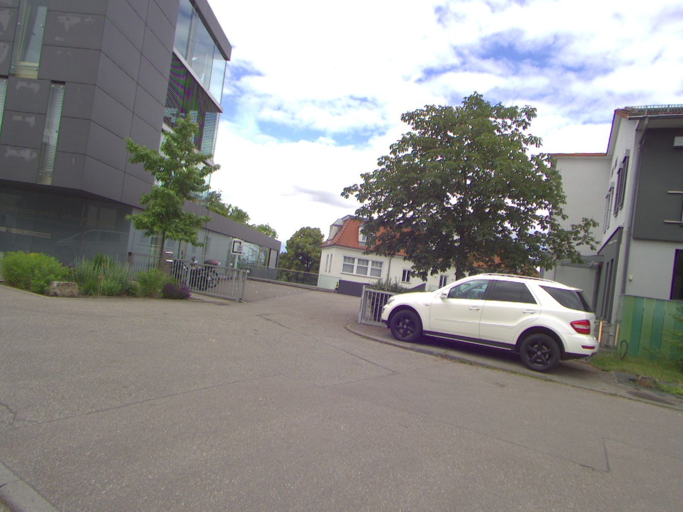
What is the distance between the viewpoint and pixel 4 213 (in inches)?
671

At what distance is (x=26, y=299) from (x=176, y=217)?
196 inches

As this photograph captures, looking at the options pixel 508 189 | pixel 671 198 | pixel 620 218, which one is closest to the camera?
pixel 508 189

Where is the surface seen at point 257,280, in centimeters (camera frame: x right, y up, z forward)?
(-607, -175, 3069)

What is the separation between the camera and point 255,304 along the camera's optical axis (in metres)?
15.1

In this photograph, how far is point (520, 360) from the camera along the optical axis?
912cm

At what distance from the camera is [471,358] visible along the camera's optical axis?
8587 mm

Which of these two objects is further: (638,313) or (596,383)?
(638,313)

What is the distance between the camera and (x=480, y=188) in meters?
12.3

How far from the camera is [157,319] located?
8419 millimetres

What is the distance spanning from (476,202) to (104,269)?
36.4 ft

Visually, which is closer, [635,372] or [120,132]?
[635,372]

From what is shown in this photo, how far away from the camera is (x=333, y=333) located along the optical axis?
10009 millimetres

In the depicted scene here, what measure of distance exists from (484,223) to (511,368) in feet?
16.3

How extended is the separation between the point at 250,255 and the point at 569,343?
30852mm

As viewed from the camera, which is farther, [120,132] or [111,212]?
[111,212]

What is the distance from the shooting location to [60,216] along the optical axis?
55.6 ft

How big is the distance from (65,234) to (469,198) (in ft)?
50.3

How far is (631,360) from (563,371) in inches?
128

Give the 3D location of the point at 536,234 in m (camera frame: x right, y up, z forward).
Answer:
(5.59, 0.59, 11.90)

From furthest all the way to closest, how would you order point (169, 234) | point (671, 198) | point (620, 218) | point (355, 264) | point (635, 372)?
point (355, 264), point (620, 218), point (671, 198), point (169, 234), point (635, 372)

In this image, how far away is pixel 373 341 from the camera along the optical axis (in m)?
9.54

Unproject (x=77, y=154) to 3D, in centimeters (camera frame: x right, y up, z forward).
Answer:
(-826, 305, 1349)
